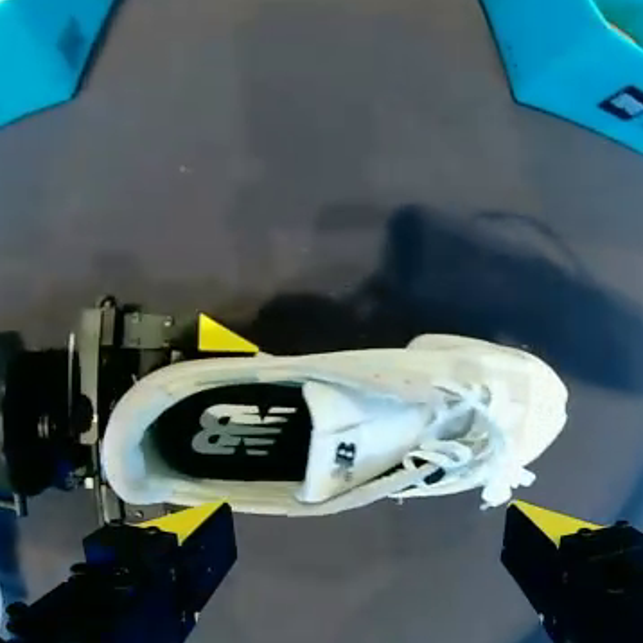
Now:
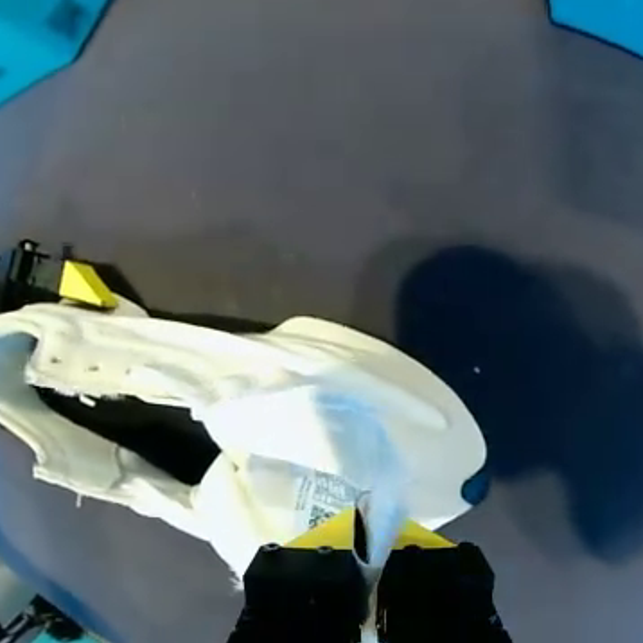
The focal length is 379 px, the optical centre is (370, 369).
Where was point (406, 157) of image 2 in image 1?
[459, 213]
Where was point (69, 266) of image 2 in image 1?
[203, 318]
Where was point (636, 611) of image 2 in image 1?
[639, 480]
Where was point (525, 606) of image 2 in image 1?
[579, 496]
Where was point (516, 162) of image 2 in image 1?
[516, 211]
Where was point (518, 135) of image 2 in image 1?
[514, 192]
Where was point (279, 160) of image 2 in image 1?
[374, 217]
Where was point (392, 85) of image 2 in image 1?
[436, 158]
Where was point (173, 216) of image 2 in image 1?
[283, 265]
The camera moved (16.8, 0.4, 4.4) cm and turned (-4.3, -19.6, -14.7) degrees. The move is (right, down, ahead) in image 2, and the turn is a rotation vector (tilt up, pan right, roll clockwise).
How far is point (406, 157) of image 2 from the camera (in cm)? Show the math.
Match in image 1: (459, 213)
Lens distortion: too large to triangulate
Estimated depth ~ 17.8 cm
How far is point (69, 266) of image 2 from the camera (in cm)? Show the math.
Match in image 1: (203, 318)
Lens distortion: too large to triangulate
Estimated depth ~ 16.5 cm
